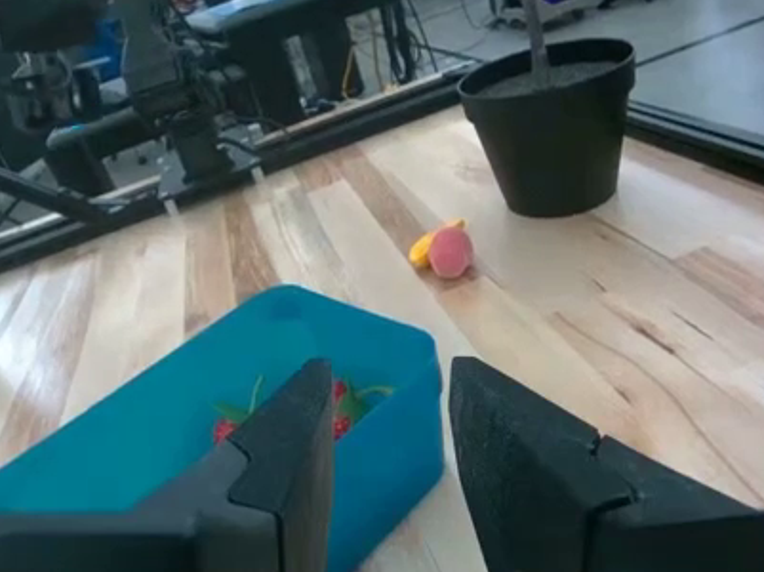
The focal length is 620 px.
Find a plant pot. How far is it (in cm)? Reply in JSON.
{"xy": [549, 128], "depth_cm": 40.9}
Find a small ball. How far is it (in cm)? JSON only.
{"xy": [452, 250], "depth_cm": 41.8}
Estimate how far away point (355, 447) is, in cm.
22.9
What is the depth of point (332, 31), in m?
1.125
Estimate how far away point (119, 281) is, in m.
0.594
